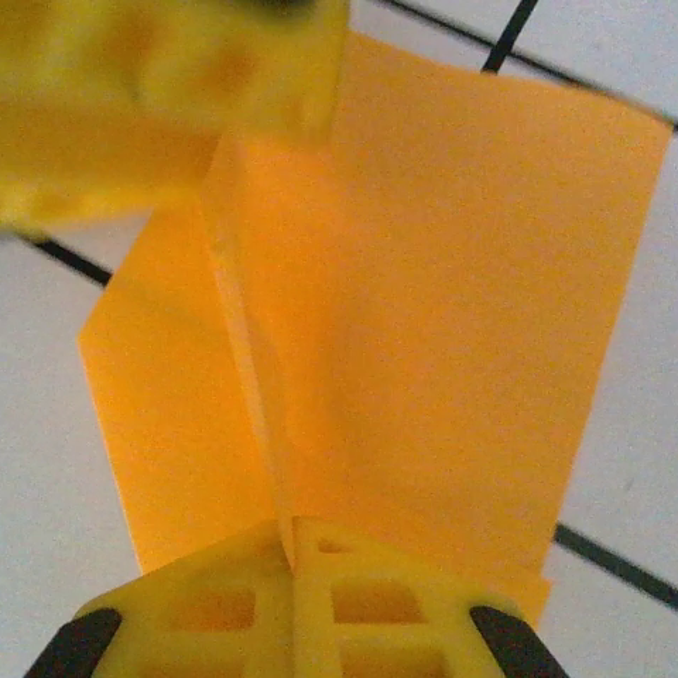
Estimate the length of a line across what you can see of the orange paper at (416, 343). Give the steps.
True size ≈ 10.0 cm
Endpoints: (125, 265), (593, 392)
Apparent size = √((593 - 125)² + (392 - 265)²) = 485 px
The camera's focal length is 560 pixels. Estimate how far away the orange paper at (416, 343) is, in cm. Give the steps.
Depth = focal length · true size / apparent size = 560 · 10.0 / 485 = 11.5 cm
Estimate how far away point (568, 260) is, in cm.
11.9
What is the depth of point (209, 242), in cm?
11.9
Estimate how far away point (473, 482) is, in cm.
10.4
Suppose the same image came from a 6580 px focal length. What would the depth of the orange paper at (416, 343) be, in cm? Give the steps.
Depth = focal length · true size / apparent size = 6580 · 10.0 / 485 = 135.7 cm
